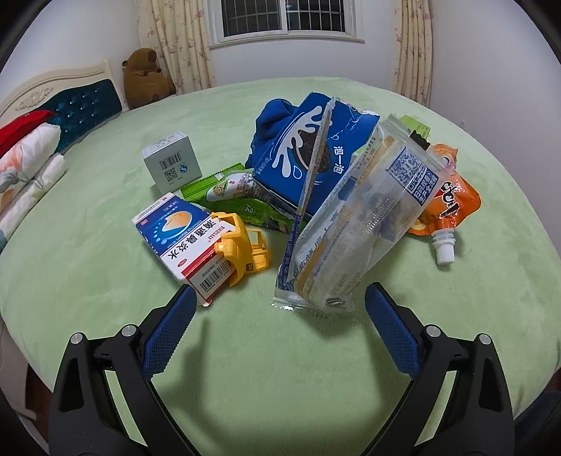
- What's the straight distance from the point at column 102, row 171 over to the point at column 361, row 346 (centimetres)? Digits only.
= 62.1
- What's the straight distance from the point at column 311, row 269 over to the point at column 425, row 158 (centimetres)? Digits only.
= 7.5
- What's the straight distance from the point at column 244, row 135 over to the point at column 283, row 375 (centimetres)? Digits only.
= 38.8
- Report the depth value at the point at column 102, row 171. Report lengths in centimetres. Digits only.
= 39.3
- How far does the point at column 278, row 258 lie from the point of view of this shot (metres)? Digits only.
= 0.163
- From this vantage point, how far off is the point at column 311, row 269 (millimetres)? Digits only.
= 100
